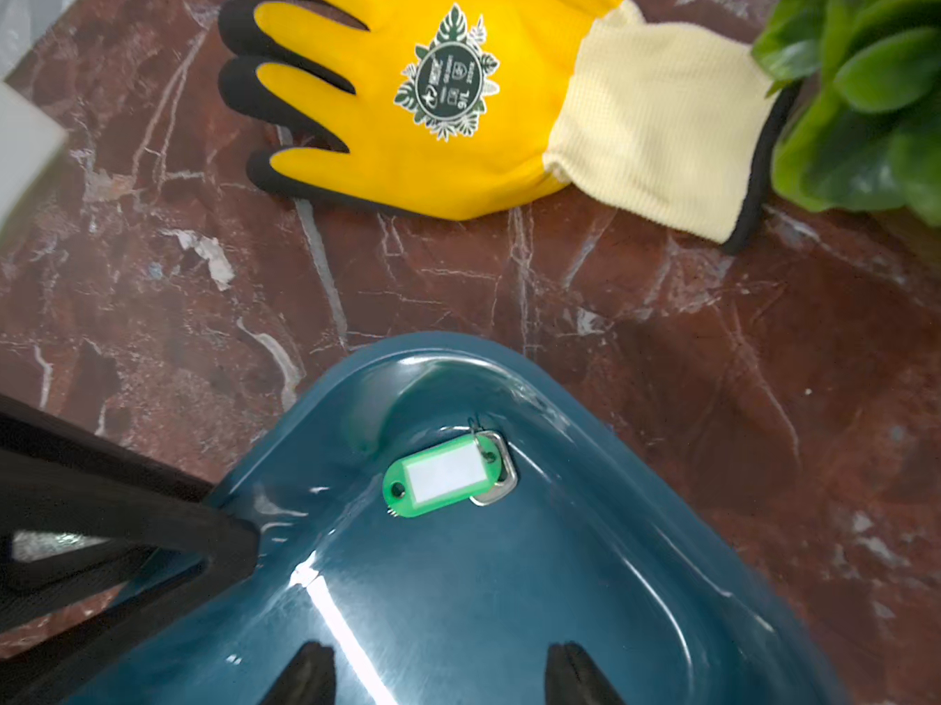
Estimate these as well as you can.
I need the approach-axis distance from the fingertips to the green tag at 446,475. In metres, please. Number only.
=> 0.087
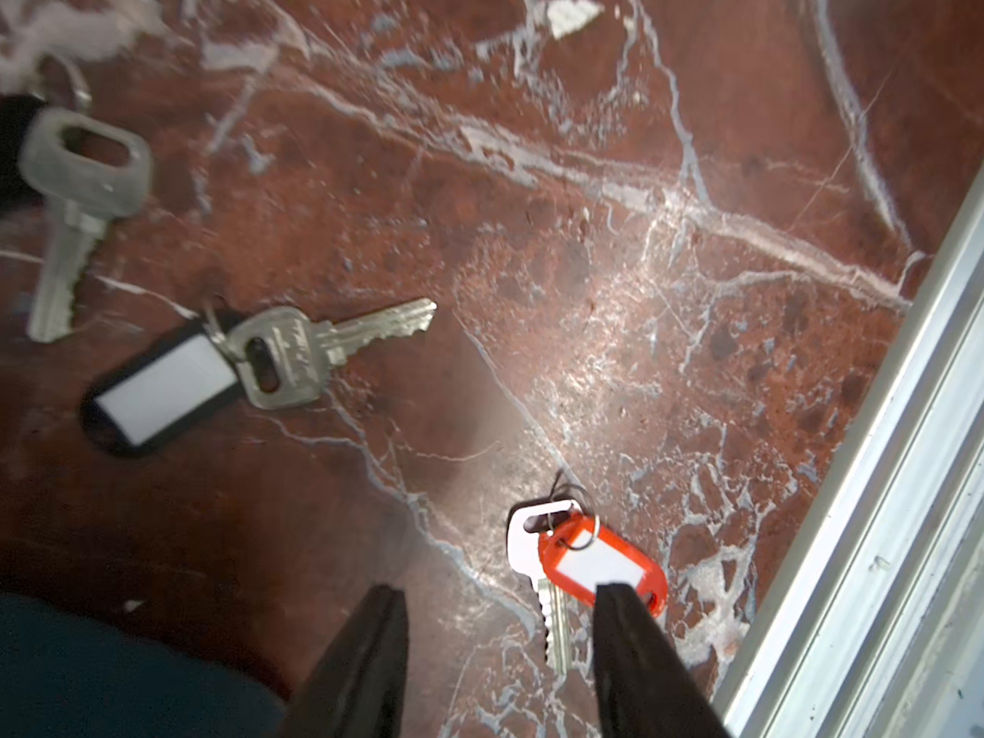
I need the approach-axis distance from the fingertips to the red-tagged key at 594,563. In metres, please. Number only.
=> 0.046
